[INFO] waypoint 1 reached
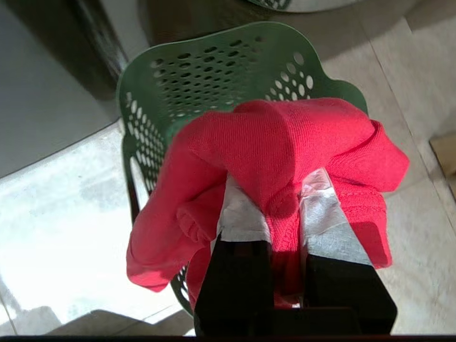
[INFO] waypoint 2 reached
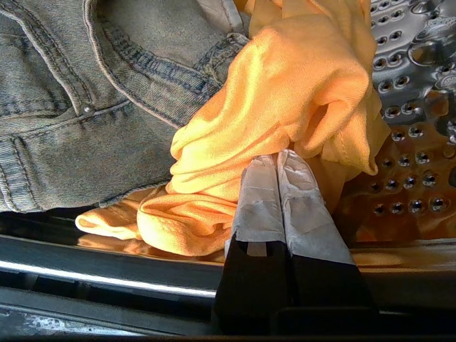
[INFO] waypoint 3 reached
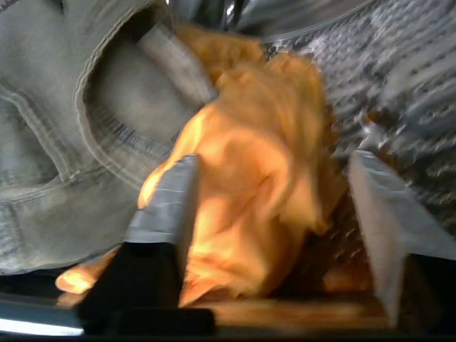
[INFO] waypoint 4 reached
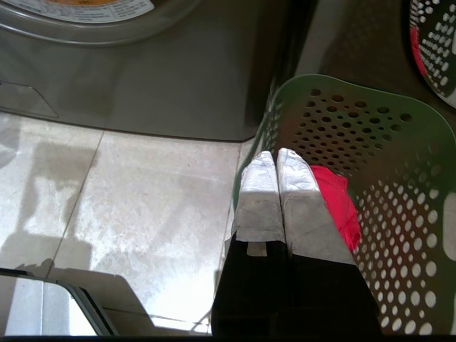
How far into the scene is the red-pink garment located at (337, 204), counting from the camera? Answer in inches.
26.7 inches
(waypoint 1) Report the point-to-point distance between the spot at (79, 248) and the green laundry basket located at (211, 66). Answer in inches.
19.0 inches
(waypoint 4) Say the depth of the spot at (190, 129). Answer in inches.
28.6 inches
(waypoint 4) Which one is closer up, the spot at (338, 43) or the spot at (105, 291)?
The spot at (338, 43)
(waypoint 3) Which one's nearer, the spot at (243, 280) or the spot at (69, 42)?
The spot at (243, 280)
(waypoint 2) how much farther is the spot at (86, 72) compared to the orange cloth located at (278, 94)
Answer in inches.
2.7 inches
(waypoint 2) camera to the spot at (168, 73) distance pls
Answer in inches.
6.5 inches
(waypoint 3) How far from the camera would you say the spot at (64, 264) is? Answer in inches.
7.3 inches
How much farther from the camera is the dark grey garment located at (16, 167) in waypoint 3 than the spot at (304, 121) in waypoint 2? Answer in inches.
2.9 inches
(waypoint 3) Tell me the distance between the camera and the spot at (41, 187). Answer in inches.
7.6 inches
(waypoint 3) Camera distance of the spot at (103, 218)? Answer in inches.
7.9 inches
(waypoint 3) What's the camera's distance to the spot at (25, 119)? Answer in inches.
8.0 inches
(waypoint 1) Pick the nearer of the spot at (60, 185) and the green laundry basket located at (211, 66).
The green laundry basket located at (211, 66)
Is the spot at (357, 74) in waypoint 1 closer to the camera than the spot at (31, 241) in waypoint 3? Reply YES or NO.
NO
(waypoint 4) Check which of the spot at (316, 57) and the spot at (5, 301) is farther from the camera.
The spot at (316, 57)
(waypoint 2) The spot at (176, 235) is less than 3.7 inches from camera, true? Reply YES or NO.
NO
